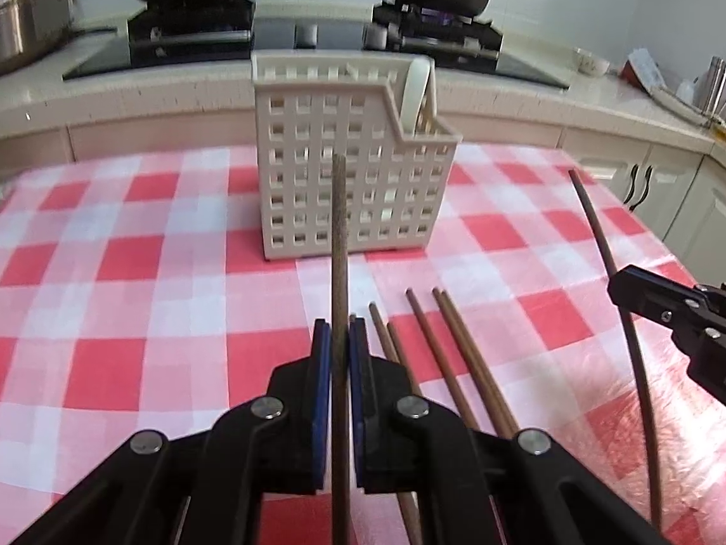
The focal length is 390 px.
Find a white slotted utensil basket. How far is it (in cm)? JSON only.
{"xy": [322, 103], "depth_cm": 23.4}
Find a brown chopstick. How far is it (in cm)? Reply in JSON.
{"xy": [456, 393], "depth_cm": 22.4}
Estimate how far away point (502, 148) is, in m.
0.538
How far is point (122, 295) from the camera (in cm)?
26.4
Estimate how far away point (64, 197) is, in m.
0.359
